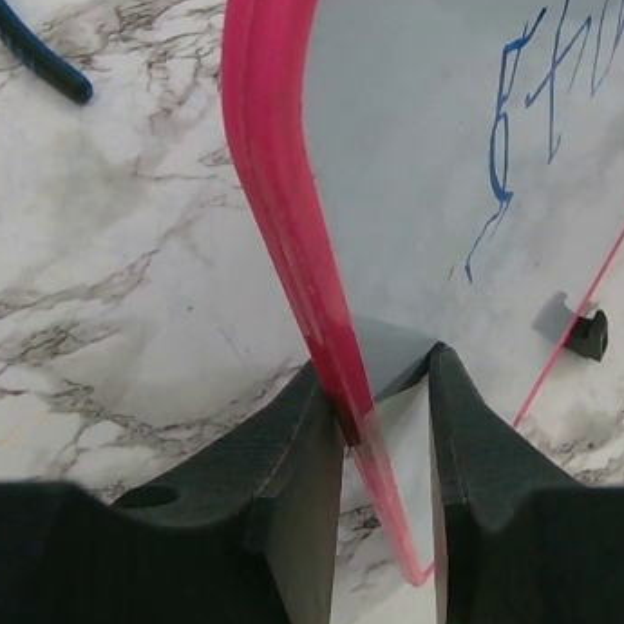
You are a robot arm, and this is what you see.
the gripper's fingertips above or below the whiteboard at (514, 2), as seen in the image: below
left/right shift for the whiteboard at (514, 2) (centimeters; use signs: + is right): 2.1
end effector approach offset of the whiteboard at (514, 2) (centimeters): 1.4
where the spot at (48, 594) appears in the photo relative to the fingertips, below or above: below
